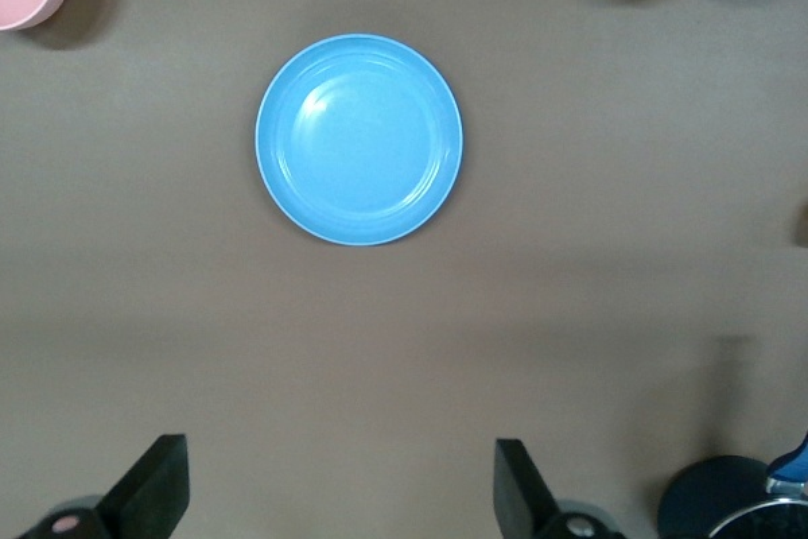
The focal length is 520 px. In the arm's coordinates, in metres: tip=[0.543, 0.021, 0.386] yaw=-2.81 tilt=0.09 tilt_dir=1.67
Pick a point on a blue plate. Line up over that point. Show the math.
Blue plate: pixel (360, 140)
Spot straight below the gripper: (373, 247)
Offset right in the image ≈ -0.011 m
Offset up in the image ≈ 0.105 m
Image right, in the arm's axes = (cos(yaw), sin(yaw)) = (cos(-2.81), sin(-2.81)) = (-0.946, -0.326)
Image up, in the arm's axes = (-sin(yaw), cos(yaw)) = (0.326, -0.946)
Move = offset right * image right + offset up * image up = -0.011 * (-0.946, -0.326) + 0.105 * (0.326, -0.946) = (0.045, -0.096) m
Target = tip + move = (0.543, 0.021) + (0.045, -0.096) = (0.588, -0.075) m
Distance to move = sqrt(0.045^2 + (-0.096)^2) = 0.106 m
Lined up already (within 0.02 m)? 0.106 >= 0.02, so no
